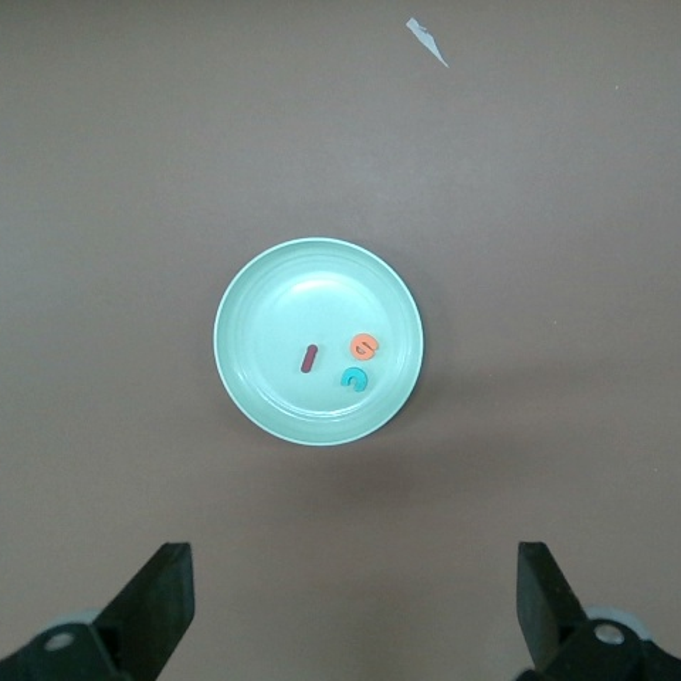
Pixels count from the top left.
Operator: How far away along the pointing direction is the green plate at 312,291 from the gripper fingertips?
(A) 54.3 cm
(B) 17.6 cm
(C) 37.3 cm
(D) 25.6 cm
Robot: C
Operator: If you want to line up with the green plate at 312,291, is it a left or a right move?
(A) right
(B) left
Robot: B
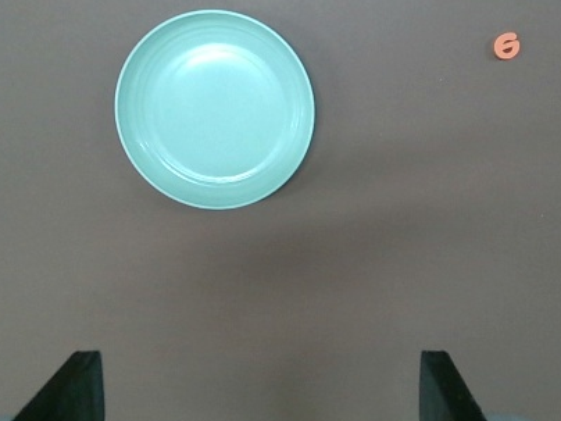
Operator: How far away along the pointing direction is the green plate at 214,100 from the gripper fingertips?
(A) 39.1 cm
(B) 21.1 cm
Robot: A
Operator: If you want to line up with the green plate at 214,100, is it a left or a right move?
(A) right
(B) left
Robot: B
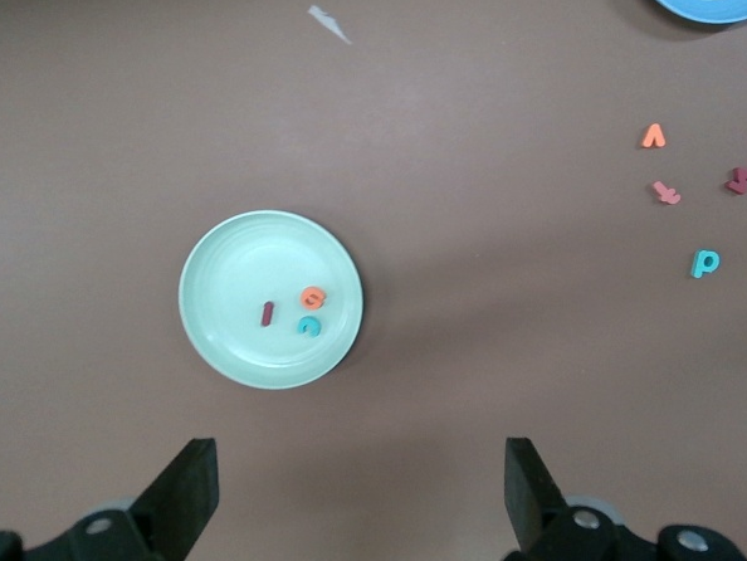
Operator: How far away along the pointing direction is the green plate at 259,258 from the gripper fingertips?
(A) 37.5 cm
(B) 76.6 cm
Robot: A
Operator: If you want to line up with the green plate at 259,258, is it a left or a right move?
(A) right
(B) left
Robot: B
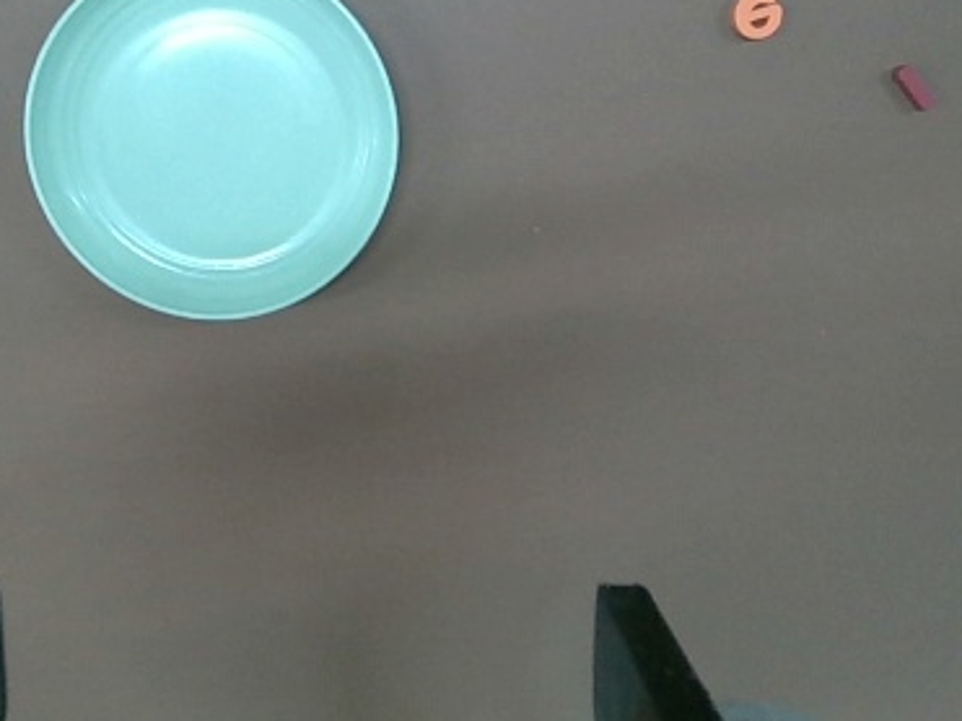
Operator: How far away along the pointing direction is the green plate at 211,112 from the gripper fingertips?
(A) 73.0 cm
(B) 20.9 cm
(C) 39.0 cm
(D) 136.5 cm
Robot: C
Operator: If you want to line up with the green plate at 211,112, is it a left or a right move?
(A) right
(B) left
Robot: B
